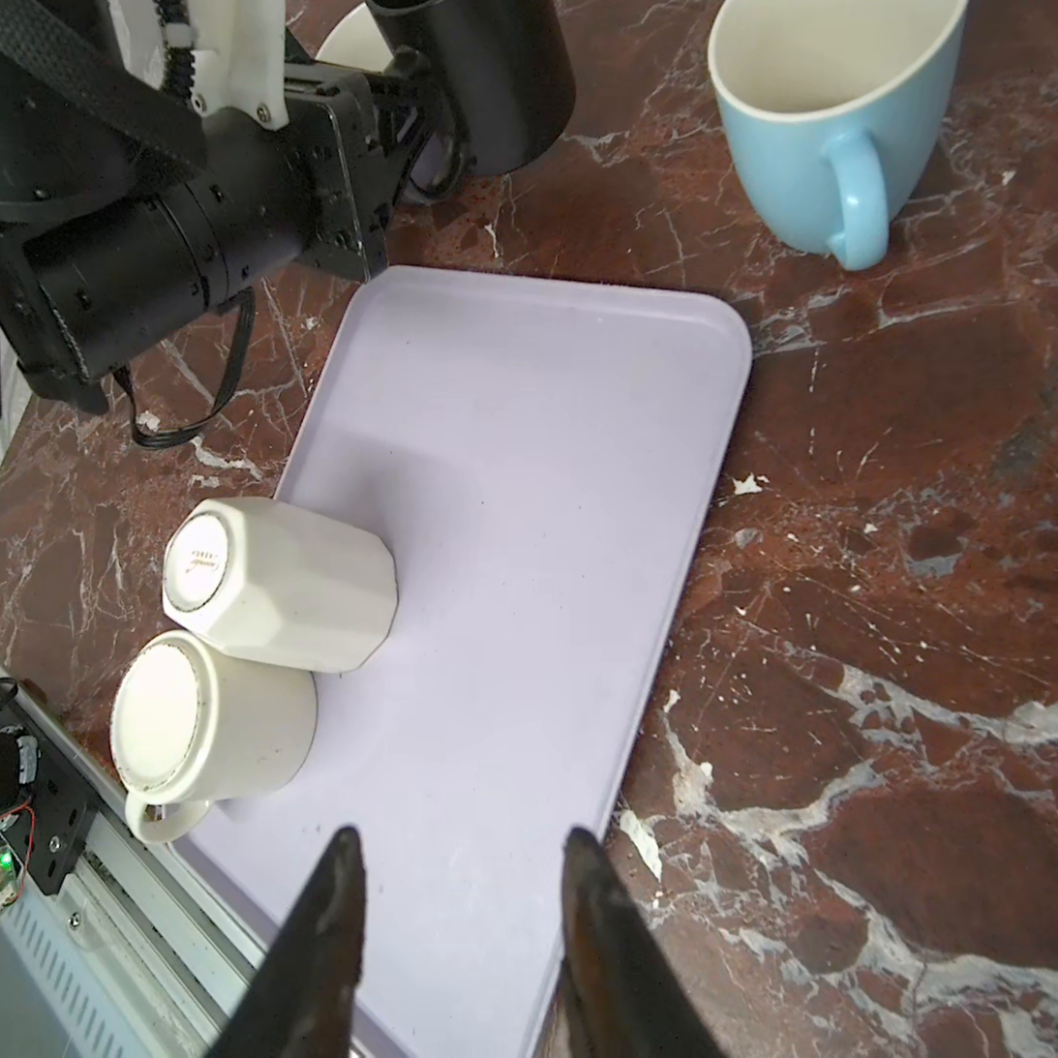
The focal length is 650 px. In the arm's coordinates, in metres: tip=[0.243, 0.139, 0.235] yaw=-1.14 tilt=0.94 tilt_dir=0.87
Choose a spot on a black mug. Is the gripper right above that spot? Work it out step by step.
Black mug: pixel (482, 66)
Where the gripper would land: (726, 783)
Offset right in the picture ≈ -0.050 m
Offset up in the picture ≈ 0.291 m
Picture right, in the arm's axes = (cos(yaw), sin(yaw)) = (cos(-1.14), sin(-1.14)) = (0.418, -0.909)
Picture up, in the arm's axes = (-sin(yaw), cos(yaw)) = (0.909, 0.418)
Move = offset right * picture right + offset up * picture up = -0.050 * (0.418, -0.909) + 0.291 * (0.909, 0.418) = (0.244, 0.167) m
New position = tip + move = (0.243, 0.139) + (0.244, 0.167) = (0.487, 0.306) m
Length of the move = sqrt(0.244^2 + 0.167^2) = 0.296 m
Lined up (within 0.02 m)? 0.296 >= 0.02, so no
